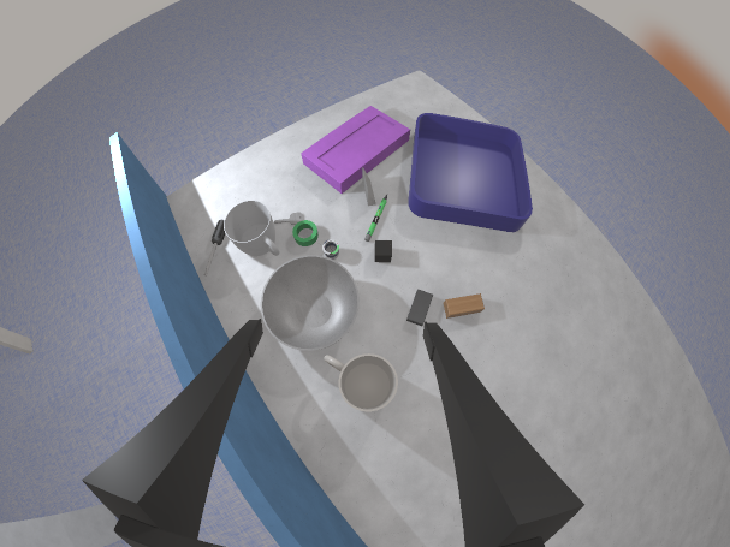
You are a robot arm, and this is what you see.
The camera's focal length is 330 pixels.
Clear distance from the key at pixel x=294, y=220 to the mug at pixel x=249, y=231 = 11 millimeters
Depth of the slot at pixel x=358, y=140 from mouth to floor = 4 millimeters
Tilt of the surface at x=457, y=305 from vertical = 89 deg
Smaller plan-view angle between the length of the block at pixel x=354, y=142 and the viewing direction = 43 deg
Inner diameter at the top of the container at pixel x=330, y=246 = 23 millimeters
